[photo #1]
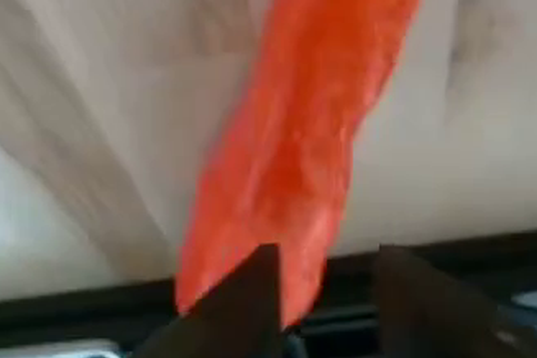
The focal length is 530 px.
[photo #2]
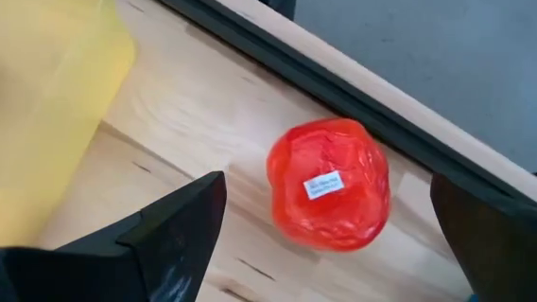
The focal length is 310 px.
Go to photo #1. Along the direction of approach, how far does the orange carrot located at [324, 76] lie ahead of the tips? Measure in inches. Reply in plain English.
The axial distance from the jaws to the orange carrot located at [324, 76] is 0.3 inches.

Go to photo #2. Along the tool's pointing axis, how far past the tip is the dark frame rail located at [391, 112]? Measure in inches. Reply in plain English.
Measured along the approach axis, the fingertips are short of the dark frame rail located at [391, 112] by 4.6 inches.

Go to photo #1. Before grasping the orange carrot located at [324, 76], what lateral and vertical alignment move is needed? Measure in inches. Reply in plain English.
Aiming the tool tip at the orange carrot located at [324, 76] without moving forward requires 0.1 inches to the left and 1.5 inches up.

